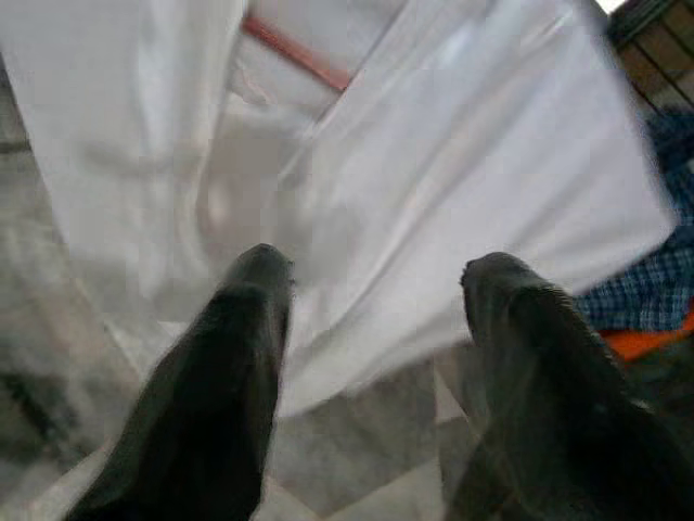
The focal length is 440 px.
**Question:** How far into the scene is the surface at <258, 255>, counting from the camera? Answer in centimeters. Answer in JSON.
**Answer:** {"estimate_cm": 10}

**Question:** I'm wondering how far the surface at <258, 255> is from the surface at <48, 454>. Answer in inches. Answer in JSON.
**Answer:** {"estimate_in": 30}

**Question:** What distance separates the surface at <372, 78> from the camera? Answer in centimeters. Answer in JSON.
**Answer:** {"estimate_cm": 21}

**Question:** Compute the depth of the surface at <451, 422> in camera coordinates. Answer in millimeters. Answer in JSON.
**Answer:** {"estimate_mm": 1028}

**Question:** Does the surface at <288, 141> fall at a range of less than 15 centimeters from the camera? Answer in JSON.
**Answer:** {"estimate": false}

